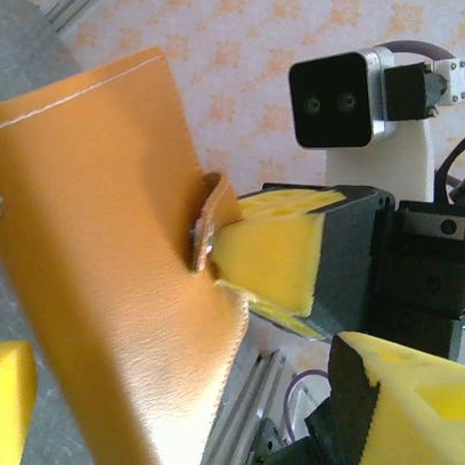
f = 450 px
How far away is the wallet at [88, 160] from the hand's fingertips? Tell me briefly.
Around 1.9 inches, I'd say.

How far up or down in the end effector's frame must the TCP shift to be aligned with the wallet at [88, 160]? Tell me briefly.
Move 1.4 inches up.

